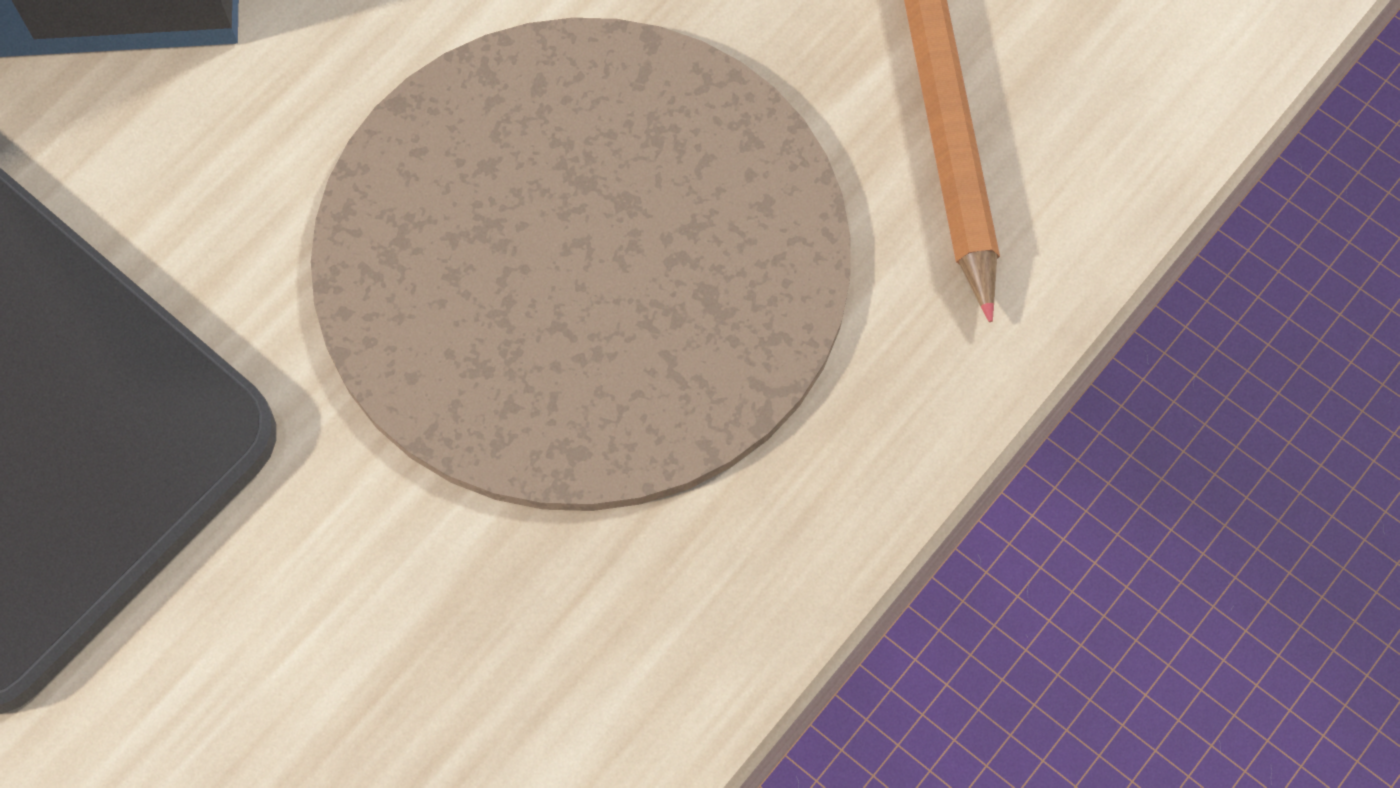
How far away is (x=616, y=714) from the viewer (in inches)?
14.02

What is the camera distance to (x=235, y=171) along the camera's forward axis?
397 mm

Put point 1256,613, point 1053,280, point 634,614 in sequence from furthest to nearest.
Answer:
point 1256,613
point 1053,280
point 634,614

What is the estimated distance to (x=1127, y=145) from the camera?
400 millimetres

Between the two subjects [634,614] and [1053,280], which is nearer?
[634,614]

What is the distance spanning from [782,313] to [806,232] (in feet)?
0.06

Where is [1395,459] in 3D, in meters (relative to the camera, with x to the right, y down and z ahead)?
(0.446, 0.042, 1.276)

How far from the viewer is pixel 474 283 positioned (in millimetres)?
383

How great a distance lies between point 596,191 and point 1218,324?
0.99 meters

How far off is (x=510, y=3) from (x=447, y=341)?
3.09 inches

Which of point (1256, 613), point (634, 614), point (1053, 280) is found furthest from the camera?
point (1256, 613)

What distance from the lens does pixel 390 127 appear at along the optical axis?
0.40 meters

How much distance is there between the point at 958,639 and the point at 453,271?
889mm

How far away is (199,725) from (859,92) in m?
0.18

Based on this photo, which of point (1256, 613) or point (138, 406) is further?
point (1256, 613)

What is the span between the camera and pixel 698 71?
1.315 feet

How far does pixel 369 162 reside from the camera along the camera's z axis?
1.289ft

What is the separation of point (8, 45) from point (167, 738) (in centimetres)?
14.7

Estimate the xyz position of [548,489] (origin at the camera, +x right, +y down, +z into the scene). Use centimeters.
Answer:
(-2.8, 1.8, 36.8)

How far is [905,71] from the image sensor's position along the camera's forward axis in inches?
15.97

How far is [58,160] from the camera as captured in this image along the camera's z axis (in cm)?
39.7

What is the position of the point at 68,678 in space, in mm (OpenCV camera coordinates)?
(-114, 51, 358)

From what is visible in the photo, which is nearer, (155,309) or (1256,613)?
(155,309)
